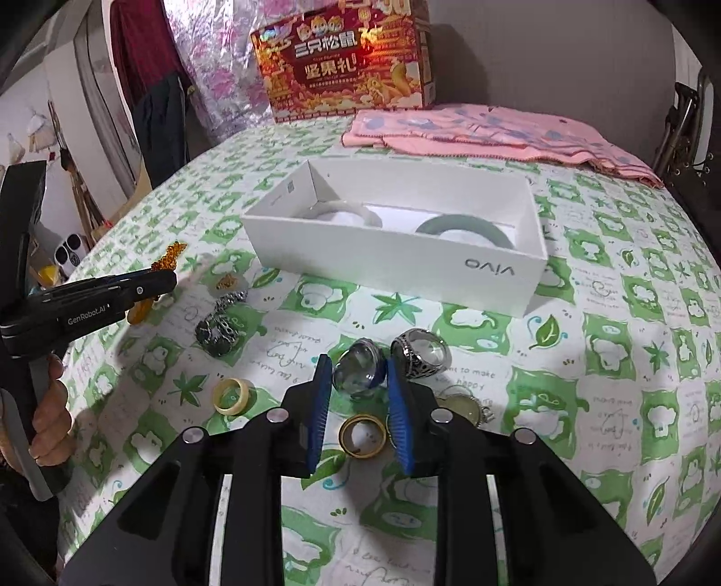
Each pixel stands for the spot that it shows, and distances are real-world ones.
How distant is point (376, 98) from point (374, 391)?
0.571 m

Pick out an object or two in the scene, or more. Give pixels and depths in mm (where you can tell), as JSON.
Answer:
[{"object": "grey-green bangle", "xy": [468, 227]}, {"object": "glass locket", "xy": [461, 405]}, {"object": "clear dome stone", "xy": [358, 368]}, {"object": "white box", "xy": [397, 266], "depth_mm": 150}, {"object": "ornate silver ring", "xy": [421, 352]}, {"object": "pink cloth", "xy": [495, 135], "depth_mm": 308}]

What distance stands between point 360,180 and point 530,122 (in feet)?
1.451

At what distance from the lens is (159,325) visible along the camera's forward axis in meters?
0.176

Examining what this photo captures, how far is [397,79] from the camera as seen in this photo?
0.418 metres

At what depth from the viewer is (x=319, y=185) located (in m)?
0.237

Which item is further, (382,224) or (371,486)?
(382,224)

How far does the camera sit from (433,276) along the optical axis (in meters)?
0.144

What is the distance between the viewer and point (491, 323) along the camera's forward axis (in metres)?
0.141

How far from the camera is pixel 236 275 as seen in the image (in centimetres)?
20.0

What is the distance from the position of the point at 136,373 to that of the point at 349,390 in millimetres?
160

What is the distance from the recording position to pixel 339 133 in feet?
1.321

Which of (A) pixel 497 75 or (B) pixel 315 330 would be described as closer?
(B) pixel 315 330

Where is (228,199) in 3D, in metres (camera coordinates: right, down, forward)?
(-0.158, -0.117, 0.295)

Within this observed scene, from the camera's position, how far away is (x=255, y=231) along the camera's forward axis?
0.572 ft

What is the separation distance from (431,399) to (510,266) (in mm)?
76

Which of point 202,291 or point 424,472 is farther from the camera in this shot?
point 202,291

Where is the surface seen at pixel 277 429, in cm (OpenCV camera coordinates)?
(-2.3, 3.7, 6.9)
